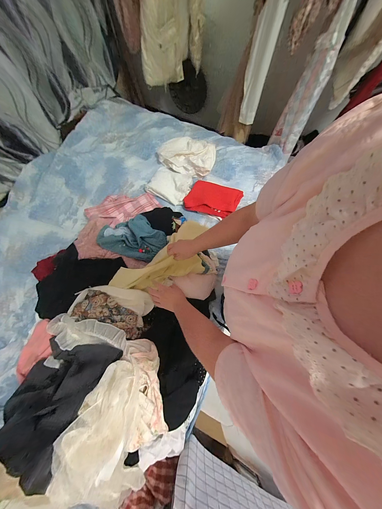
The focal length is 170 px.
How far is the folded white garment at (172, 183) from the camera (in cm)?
98.7
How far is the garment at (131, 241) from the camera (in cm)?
75.0
